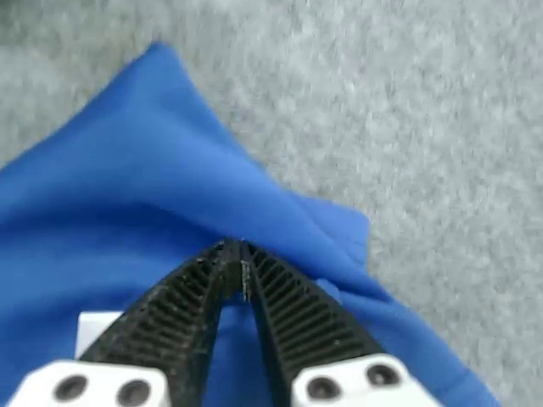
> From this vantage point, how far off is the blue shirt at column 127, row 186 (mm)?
141 millimeters.
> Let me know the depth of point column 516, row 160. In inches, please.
7.7 inches.
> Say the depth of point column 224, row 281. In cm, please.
12.0 centimeters.
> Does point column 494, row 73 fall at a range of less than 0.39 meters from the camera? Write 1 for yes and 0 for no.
1
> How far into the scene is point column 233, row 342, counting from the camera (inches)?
5.6 inches.
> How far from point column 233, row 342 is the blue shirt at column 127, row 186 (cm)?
6.9 centimeters.
